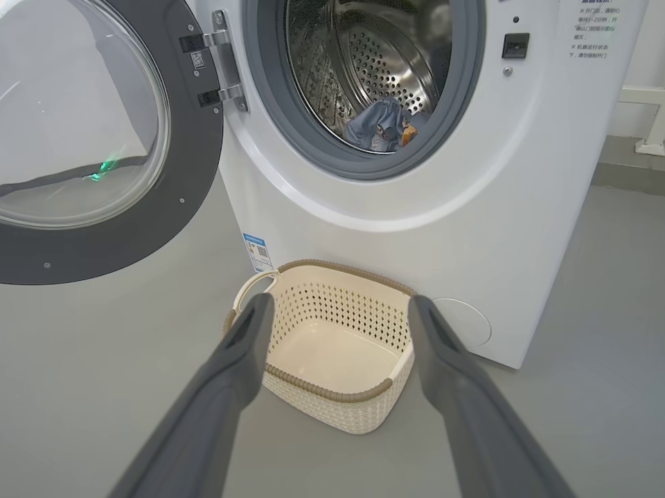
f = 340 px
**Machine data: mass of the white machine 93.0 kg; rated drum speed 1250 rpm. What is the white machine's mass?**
The white machine's mass is 93.0 kg.

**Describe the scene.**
A white front-loading machine stands on a grey floor with its round door wide open, and some bluish and orange fabric lies in its metal drum. A cream basket with a tan rim sits on the floor in front of it, empty. Two dark gripper fingers reach in from the bottom of the view.

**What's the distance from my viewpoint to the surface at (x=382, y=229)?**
503 mm

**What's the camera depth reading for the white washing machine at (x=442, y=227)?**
441 mm

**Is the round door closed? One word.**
No

